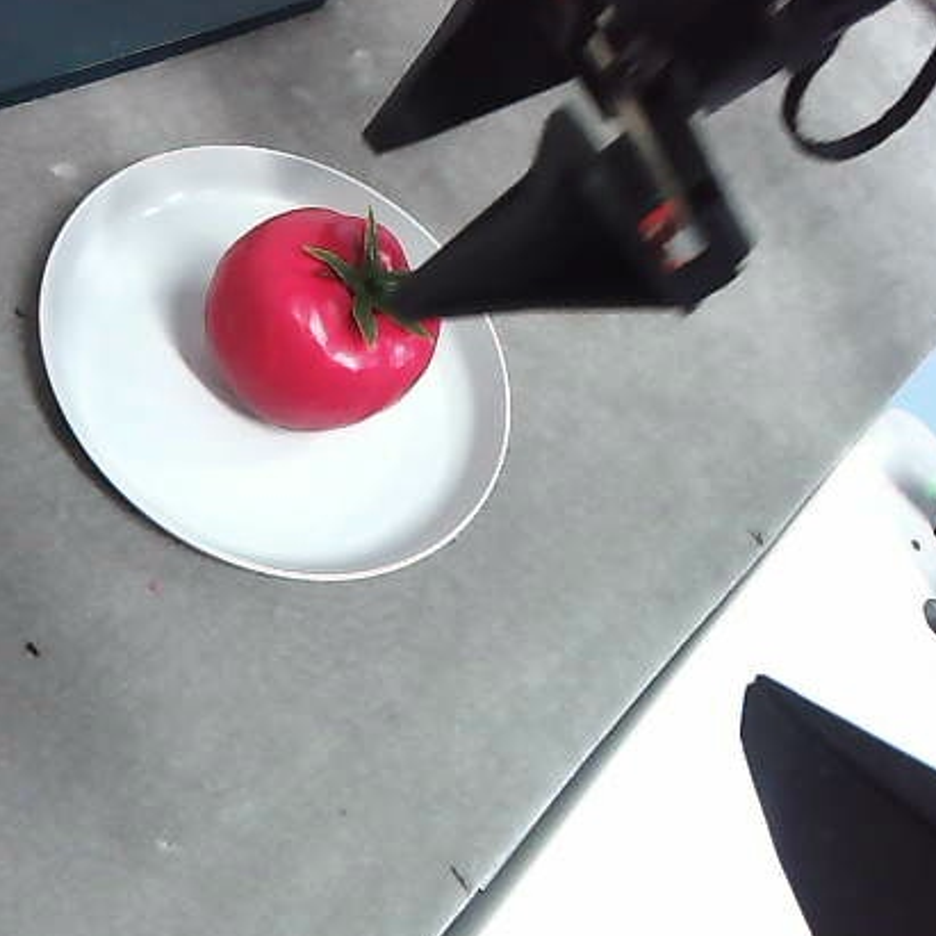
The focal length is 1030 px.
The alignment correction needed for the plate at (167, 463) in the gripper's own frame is 71 mm to the left and 58 mm down.
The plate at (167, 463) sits 256 mm from the gripper's fingertips.
